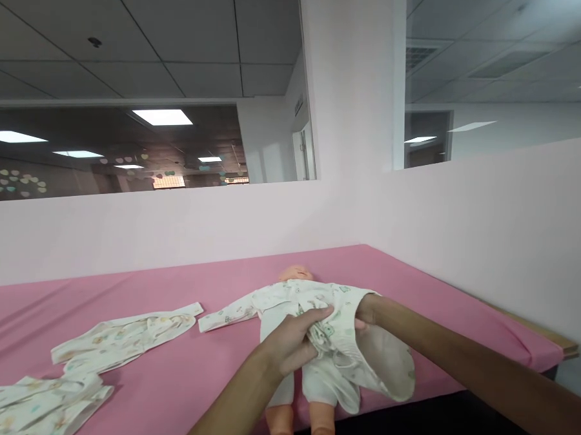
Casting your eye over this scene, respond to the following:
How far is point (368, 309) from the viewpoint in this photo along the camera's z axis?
30.9 centimetres

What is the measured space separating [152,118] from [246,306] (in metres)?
3.037

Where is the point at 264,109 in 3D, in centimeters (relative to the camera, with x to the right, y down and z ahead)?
(-26.4, -142.1, 207.1)

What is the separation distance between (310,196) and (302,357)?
0.862m

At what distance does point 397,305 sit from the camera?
1.003ft

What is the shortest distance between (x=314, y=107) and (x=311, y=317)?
42.57 inches

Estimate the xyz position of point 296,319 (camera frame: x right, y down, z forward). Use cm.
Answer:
(0.8, 18.2, 27.1)

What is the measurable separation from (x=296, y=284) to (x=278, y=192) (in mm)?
648

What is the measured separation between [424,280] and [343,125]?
0.856 metres

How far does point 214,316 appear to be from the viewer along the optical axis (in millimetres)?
532

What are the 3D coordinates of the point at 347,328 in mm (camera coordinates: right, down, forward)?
(72, 187, 258)

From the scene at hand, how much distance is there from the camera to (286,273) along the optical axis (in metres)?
0.630

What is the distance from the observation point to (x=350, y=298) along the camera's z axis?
11.92 inches

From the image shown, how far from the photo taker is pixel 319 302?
298 millimetres

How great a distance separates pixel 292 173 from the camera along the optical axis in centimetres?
228.6

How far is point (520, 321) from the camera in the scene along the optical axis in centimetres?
49.8

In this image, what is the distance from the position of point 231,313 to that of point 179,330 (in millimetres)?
143

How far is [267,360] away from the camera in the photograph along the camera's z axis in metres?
0.257
